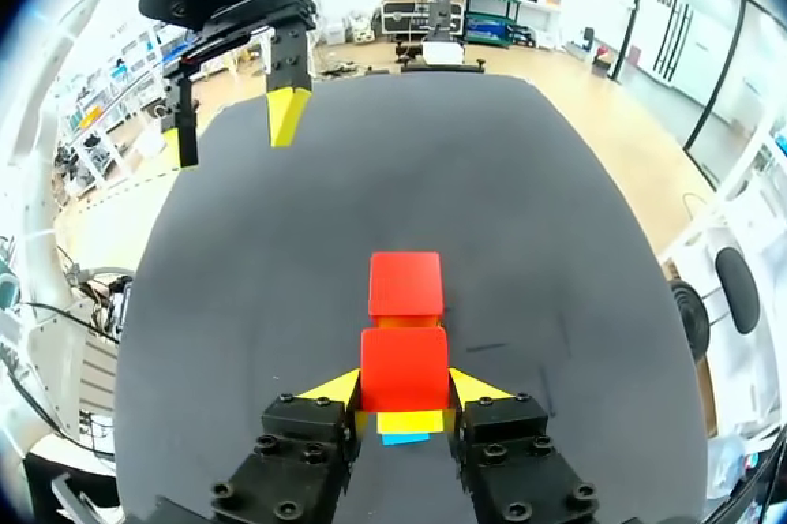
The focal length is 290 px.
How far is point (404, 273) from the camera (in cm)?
12.2
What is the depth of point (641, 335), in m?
0.22
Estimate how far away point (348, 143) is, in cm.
35.3
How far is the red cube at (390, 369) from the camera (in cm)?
9.9
